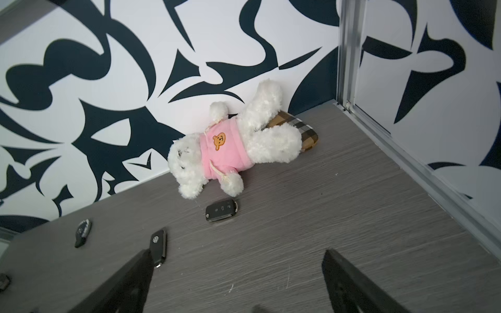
Suppose the gripper picks items starting from the bottom of the frame and working up. Which of the white teddy bear or the flip key at (222, 209) does it pick second?
The white teddy bear.
Were the plaid pouch swapped with the flip key at (222, 209), would the plaid pouch move toward the right side of the frame?
No.
If this image loads line by line from the top down, which of the flip key at (222, 209) or the white teddy bear appears on screen first?
The white teddy bear.
With pixel x growing to the right, is the x of the plaid pouch minus the x of the white teddy bear negative or positive?
Positive.
